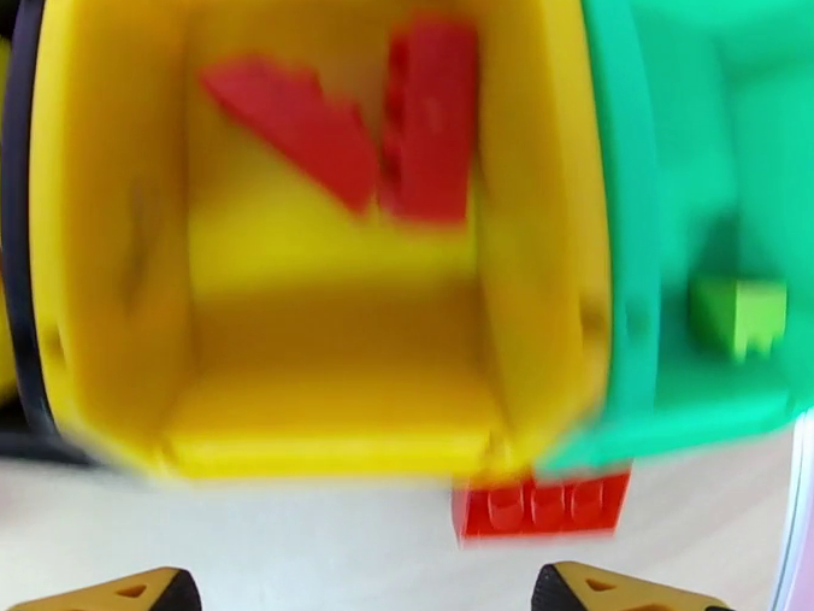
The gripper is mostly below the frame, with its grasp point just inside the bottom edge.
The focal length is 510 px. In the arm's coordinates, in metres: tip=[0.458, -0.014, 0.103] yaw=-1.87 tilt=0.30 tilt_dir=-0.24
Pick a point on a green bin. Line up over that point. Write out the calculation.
Green bin: at (706, 148)
Spot straight below the gripper: (369, 488)
Error right in the picture ≈ 0.138 m
Error up in the picture ≈ 0.114 m
Picture right, in the arm's axes = (cos(yaw), sin(yaw)) = (cos(-1.87), sin(-1.87)) = (-0.295, -0.956)
Picture up, in the arm's axes = (-sin(yaw), cos(yaw)) = (0.956, -0.295)
Move = error right × picture right + error up × picture up = 0.138 × (-0.295, -0.956) + 0.114 × (0.956, -0.295) = (0.068, -0.166) m
New position = tip + move = (0.458, -0.014) + (0.068, -0.166) = (0.526, -0.180) m
Length of the move = √(0.068² + (-0.166)²) = 0.179 m
Lined up already (within 0.02 m)? 0.179 ≥ 0.02, so no
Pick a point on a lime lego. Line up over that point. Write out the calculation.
Lime lego: at (742, 316)
Spot straight below the gripper: (369, 488)
Error right in the picture ≈ 0.131 m
Error up in the picture ≈ 0.049 m
Picture right, in the arm's axes = (cos(yaw), sin(yaw)) = (cos(-1.87), sin(-1.87)) = (-0.295, -0.956)
Picture up, in the arm's axes = (-sin(yaw), cos(yaw)) = (0.956, -0.295)
Move = error right × picture right + error up × picture up = 0.131 × (-0.295, -0.956) + 0.049 × (0.956, -0.295) = (0.008, -0.140) m
New position = tip + move = (0.458, -0.014) + (0.008, -0.140) = (0.466, -0.154) m
Length of the move = √(0.008² + (-0.140)²) = 0.140 m
Lined up already (within 0.02 m)? 0.140 ≥ 0.02, so no
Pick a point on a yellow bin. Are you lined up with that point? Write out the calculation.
Yellow bin: at (331, 375)
Spot straight below the gripper: (369, 488)
Error right in the picture ≈ -0.011 m
Error up in the picture ≈ 0.027 m
Picture right, in the arm's axes = (cos(yaw), sin(yaw)) = (cos(-1.87), sin(-1.87)) = (-0.295, -0.956)
Picture up, in the arm's axes = (-sin(yaw), cos(yaw)) = (0.956, -0.295)
Move = error right × picture right + error up × picture up = -0.011 × (-0.295, -0.956) + 0.027 × (0.956, -0.295) = (0.029, 0.003) m
New position = tip + move = (0.458, -0.014) + (0.029, 0.003) = (0.487, -0.011) m
Length of the move = √(0.029² + 0.003²) = 0.029 m
Lined up (within 0.02 m)? 0.029 ≥ 0.02, so no
